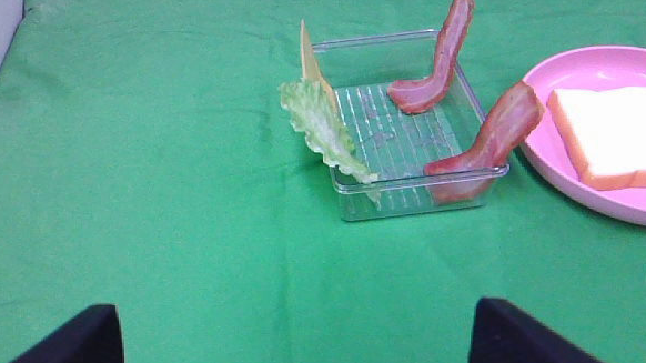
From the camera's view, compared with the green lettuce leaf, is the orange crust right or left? right
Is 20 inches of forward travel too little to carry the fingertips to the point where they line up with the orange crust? No.
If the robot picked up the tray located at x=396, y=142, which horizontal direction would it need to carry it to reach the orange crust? right
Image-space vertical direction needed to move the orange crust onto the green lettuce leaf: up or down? up
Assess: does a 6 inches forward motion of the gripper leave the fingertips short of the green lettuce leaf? Yes.
